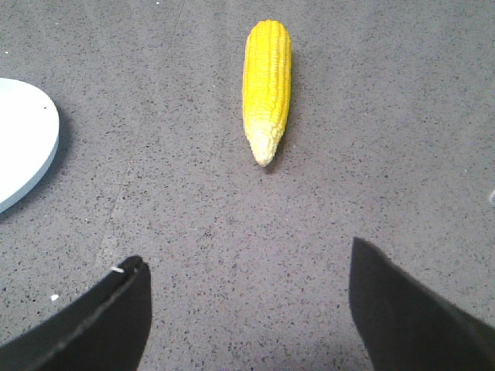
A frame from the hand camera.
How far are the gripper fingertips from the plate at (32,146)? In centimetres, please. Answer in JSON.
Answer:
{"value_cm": 32.3}
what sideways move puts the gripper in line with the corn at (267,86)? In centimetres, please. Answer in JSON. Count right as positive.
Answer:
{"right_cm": 1.6}
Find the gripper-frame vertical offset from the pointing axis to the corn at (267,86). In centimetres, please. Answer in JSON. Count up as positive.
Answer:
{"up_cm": 2.5}
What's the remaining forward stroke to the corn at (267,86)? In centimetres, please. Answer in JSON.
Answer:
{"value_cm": 26.4}
